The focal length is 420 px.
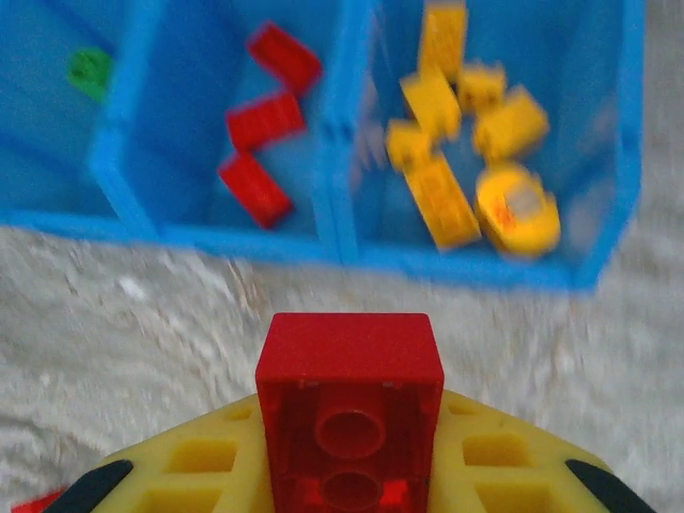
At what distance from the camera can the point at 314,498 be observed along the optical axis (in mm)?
76

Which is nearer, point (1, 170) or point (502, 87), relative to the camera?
point (502, 87)

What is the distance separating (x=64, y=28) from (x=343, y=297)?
36.0 centimetres

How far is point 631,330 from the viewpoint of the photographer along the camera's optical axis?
0.28 meters

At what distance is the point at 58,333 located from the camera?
15.00 inches

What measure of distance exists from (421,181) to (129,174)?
0.665 ft

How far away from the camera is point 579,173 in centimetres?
24.9

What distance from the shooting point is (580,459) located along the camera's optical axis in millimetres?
63

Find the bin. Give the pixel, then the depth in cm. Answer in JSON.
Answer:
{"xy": [481, 273], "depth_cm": 25.5}

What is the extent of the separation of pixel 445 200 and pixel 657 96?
7.07 inches

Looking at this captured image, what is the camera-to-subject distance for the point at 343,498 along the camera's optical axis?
2.95 inches

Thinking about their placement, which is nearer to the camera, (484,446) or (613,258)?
(484,446)

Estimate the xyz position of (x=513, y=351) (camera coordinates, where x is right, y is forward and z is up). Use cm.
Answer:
(12.0, 29.4, -6.7)

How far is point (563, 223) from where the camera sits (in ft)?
0.87

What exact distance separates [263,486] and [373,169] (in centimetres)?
25.2

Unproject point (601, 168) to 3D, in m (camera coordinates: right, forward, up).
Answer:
(0.134, 0.216, 0.046)

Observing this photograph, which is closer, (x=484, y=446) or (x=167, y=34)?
(x=484, y=446)

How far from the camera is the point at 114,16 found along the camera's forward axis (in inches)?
16.01
